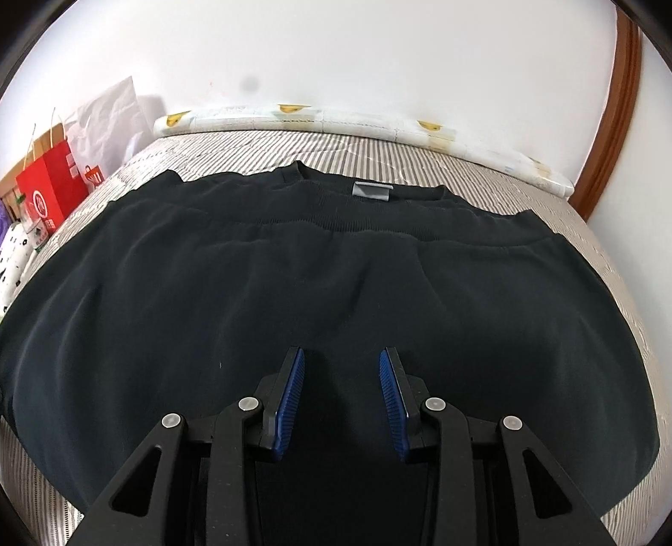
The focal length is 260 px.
3D dist the spot at pixel (252, 416) to the spot at pixel (486, 349):
0.128 m.
the spot at pixel (201, 279)–the spot at pixel (441, 104) distance:
0.514 m.
straight-line distance the spot at pixel (167, 352) to the spot at pixel (172, 111):
0.585 m.
the spot at pixel (441, 104) depth (from camera):
0.409 m.
the spot at pixel (172, 111) depth estimate:
0.425 m.
camera depth of the spot at pixel (201, 279):
0.151 m.
the spot at pixel (486, 349) camera distance:
0.130 m.
more distant: the spot at pixel (336, 139) or the spot at pixel (252, 416):
The spot at pixel (336, 139).
